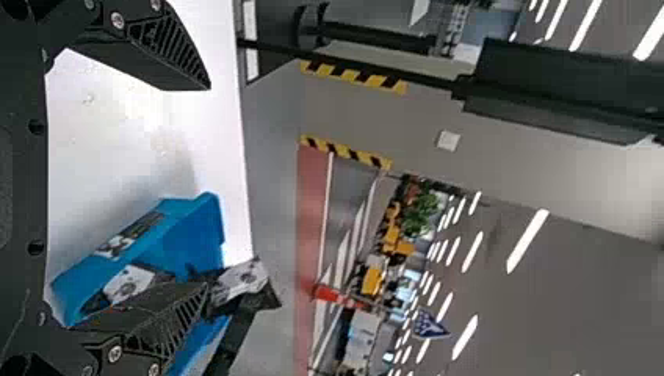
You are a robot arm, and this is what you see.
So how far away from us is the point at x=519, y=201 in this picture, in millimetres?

2415 mm.

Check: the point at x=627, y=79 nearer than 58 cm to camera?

Nope.

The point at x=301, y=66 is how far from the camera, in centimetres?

251.2 cm.

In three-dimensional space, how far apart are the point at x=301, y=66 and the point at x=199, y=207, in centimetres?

220.7 cm.

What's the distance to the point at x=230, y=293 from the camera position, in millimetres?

431 mm.

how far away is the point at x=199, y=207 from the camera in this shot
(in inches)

20.0 in.

